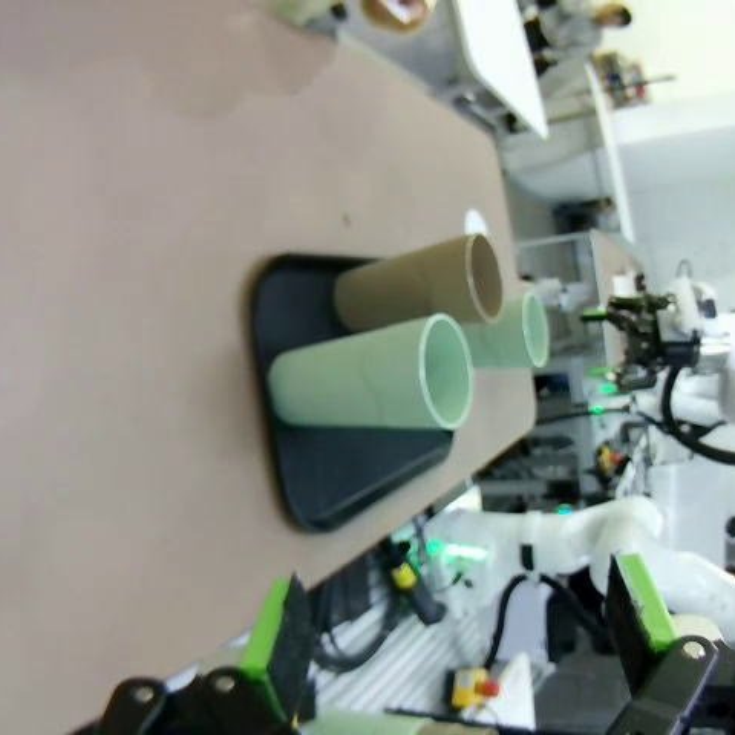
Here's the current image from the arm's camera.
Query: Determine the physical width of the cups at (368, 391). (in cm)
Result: 7.5 centimeters
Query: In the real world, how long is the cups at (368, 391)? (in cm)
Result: 17.1 centimeters
